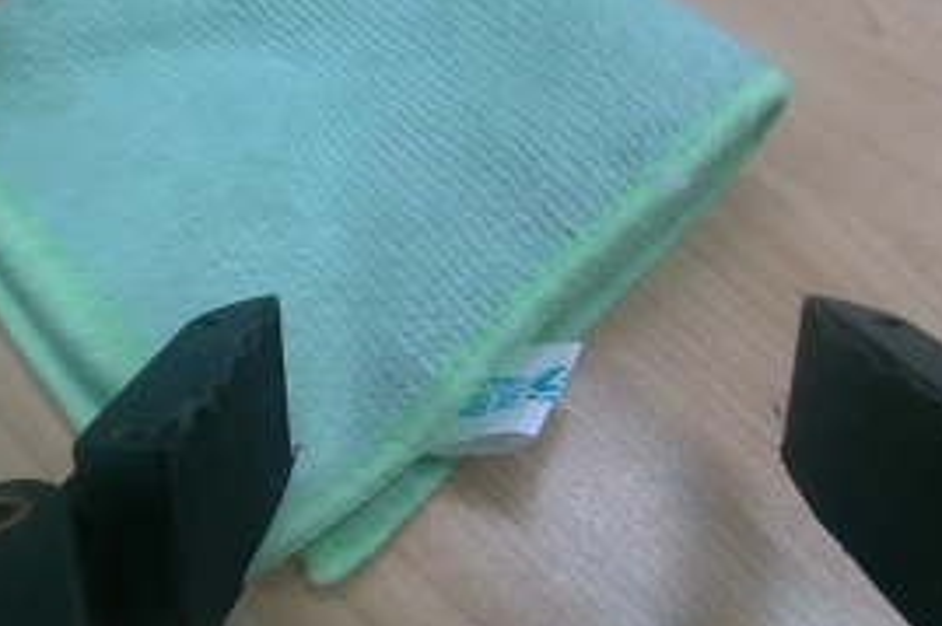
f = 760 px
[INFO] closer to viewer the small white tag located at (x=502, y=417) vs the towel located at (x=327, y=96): The small white tag.
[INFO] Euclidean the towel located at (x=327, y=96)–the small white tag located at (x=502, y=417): 7.1cm.
